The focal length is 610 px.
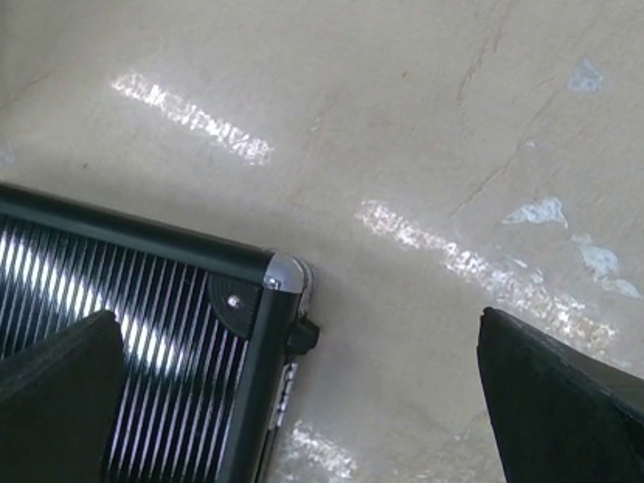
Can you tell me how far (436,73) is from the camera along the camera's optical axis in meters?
0.32

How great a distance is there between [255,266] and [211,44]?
5.70 inches

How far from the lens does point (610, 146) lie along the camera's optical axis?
12.03 inches

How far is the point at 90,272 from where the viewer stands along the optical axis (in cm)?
27.5

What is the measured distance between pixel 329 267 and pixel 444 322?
2.56 inches

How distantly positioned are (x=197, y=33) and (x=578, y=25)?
0.20 meters

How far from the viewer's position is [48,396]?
0.337ft

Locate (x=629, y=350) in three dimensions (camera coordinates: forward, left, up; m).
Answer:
(0.299, -0.149, -0.053)

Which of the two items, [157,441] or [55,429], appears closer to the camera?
[55,429]

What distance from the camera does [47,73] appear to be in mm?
351

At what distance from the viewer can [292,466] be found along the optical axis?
1.046 ft

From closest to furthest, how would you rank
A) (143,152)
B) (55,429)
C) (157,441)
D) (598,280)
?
(55,429)
(157,441)
(598,280)
(143,152)

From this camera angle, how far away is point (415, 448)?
1.018 ft

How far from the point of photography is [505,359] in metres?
0.13

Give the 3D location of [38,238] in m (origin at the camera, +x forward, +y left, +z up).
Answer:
(0.279, 0.132, 0.001)

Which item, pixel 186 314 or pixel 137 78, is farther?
pixel 137 78

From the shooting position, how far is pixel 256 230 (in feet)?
1.08

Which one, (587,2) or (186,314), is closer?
(186,314)

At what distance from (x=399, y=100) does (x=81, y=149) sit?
18.1 centimetres

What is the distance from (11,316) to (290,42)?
7.82 inches

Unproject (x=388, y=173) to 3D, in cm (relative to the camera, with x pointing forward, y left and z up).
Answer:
(32.0, -3.4, 3.5)

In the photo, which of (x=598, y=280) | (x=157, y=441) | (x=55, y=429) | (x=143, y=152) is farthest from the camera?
(x=143, y=152)

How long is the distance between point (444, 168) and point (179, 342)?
0.518ft
